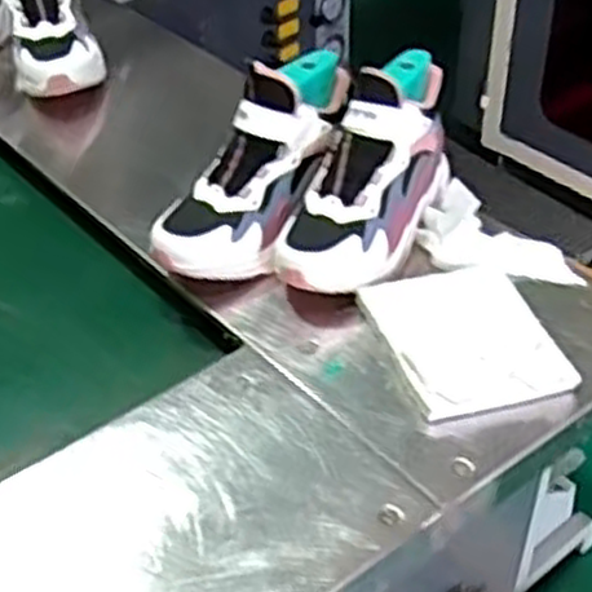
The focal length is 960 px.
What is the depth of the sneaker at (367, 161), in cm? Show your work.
Opposite edges: (428, 51), (316, 294)
Real size across the view ≈ 24.3 cm
Size in pixels = sqrt((428 - 316)^2 + (294 - 51)^2) = 268 px
Distance = focal length * real size / size in pixels = 960 * 24.3 / 268 = 87.0 cm
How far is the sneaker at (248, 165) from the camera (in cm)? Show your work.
Opposite edges: (314, 49), (204, 280)
Real size across the view ≈ 23.4 cm
Size in pixels = sqrt((314 - 204)^2 + (280 - 49)^2) = 256 px
Distance = focal length * real size / size in pixels = 960 * 23.4 / 256 = 87.8 cm
